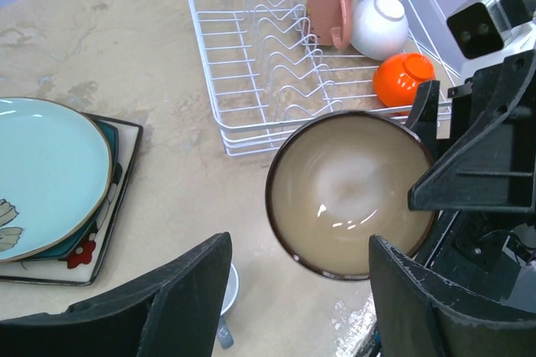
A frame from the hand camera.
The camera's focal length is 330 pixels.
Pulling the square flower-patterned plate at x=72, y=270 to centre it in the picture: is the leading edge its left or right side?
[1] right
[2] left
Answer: 1
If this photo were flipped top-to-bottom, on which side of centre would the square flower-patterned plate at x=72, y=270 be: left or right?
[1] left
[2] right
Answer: 1
